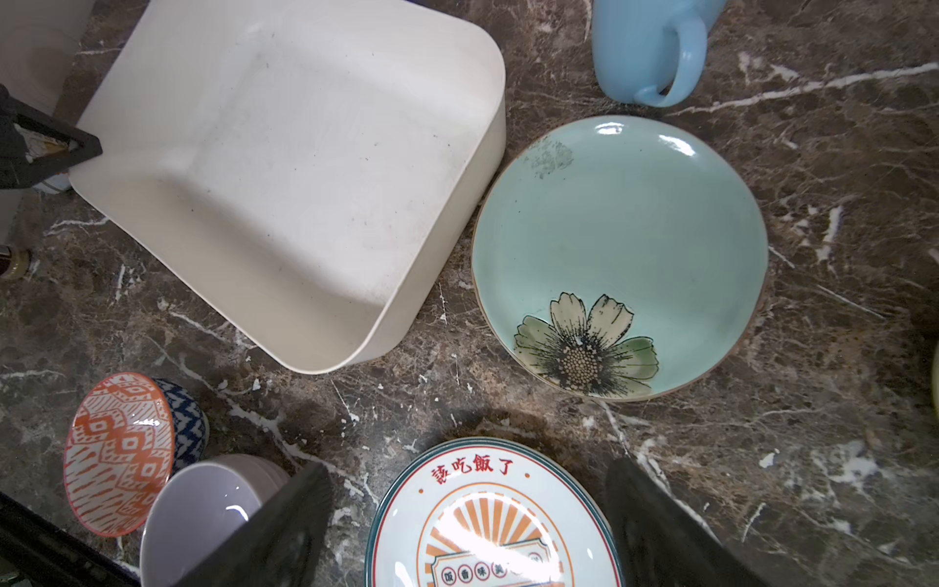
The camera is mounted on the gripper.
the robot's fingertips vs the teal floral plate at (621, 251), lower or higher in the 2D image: Lower
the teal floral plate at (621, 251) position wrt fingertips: Right 0.118 meters; up 0.000 meters; forward 0.173 meters
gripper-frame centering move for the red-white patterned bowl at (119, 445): Left 0.321 meters; down 0.167 meters
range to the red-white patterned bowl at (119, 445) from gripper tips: 0.393 meters
